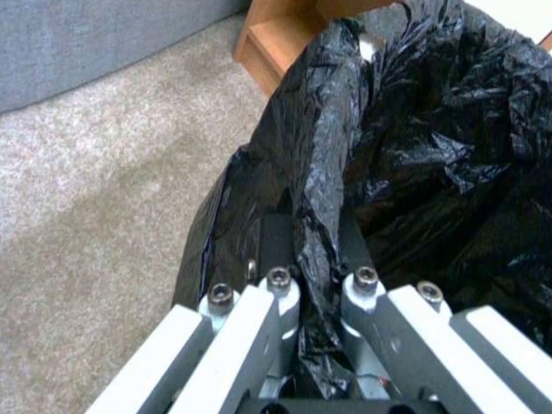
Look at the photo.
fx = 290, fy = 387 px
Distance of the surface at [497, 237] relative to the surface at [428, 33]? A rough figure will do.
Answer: 5 inches
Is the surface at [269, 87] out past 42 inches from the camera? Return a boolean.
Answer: False
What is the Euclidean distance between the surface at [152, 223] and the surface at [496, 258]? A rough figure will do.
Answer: 15 inches
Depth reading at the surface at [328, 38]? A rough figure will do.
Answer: 5 inches
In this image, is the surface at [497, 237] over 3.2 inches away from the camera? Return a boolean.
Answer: True
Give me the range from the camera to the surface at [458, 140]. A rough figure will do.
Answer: 7 inches
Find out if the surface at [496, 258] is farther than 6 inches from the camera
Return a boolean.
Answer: True
